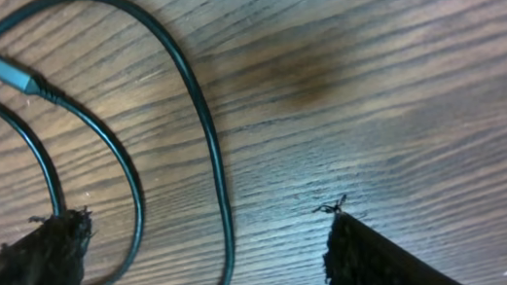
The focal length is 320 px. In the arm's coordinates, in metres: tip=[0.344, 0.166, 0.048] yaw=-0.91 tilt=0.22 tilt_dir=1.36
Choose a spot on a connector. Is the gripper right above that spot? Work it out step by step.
Connector: at (8, 71)
Spot straight below the gripper: (229, 156)
Offset right in the picture ≈ -0.107 m
Offset up in the picture ≈ 0.038 m
Picture right, in the arm's axes = (cos(yaw), sin(yaw)) = (cos(-0.91), sin(-0.91)) = (0.614, -0.790)
Picture up, in the arm's axes = (-sin(yaw), cos(yaw)) = (0.790, 0.614)
Move = offset right · picture right + offset up · picture up = -0.107 · (0.614, -0.790) + 0.038 · (0.790, 0.614) = (-0.036, 0.108) m
Target = tip + move = (0.344, 0.166) + (-0.036, 0.108) = (0.308, 0.274) m
Length of the move = √((-0.036)² + 0.108²) = 0.114 m
Lined up (within 0.02 m)? 0.114 ≥ 0.02, so no
